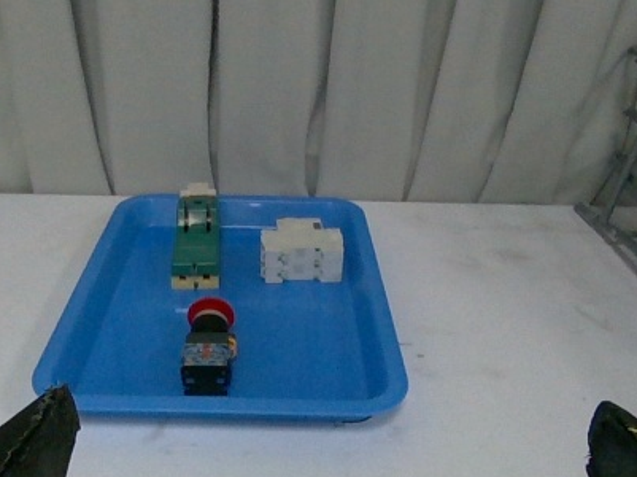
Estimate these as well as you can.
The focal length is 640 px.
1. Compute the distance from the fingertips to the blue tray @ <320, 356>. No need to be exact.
419 millimeters.
